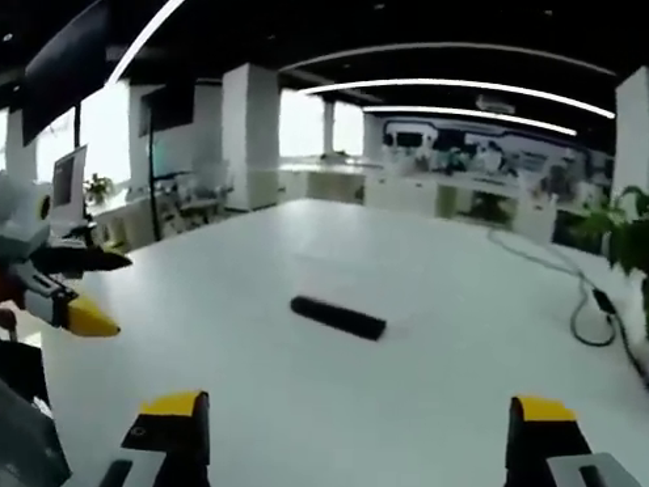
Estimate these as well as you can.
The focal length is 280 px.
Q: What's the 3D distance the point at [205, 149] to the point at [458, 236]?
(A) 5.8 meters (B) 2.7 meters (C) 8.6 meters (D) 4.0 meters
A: (D)
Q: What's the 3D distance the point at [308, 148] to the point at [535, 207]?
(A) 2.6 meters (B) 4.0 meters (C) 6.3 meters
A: (B)
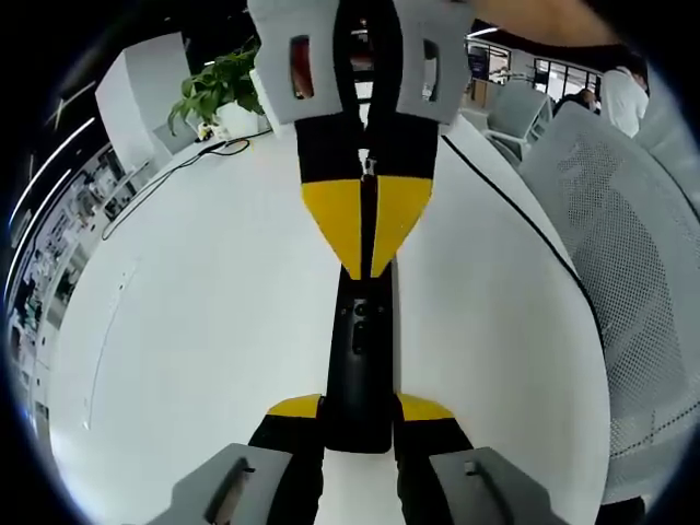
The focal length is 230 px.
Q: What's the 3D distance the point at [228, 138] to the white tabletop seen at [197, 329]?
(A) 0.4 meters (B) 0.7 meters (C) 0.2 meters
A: (B)
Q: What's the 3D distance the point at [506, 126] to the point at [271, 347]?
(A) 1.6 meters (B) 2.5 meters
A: (A)
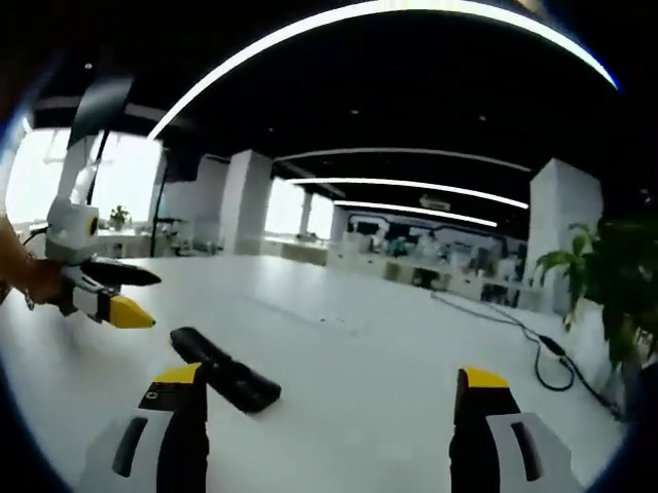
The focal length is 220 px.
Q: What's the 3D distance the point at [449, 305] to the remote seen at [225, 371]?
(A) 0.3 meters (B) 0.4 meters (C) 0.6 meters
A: (C)
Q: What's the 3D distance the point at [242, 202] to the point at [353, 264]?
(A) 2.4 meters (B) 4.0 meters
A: (A)
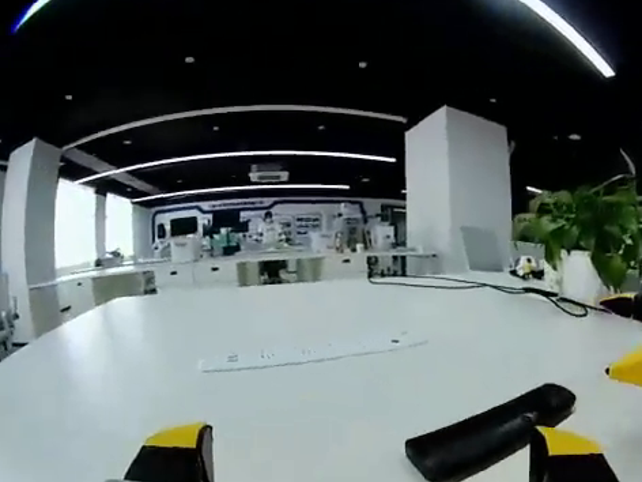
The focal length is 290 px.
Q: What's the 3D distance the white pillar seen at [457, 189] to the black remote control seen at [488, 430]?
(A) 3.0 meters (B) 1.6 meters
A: (A)
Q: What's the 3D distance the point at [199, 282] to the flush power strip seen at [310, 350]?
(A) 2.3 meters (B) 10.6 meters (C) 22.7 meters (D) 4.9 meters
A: (A)
